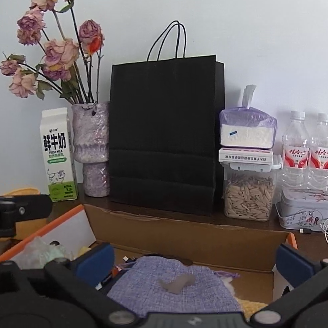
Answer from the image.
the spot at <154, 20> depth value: 578 millimetres
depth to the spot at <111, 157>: 585 millimetres
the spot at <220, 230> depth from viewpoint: 318 millimetres
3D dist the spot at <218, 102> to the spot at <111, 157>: 278 millimetres
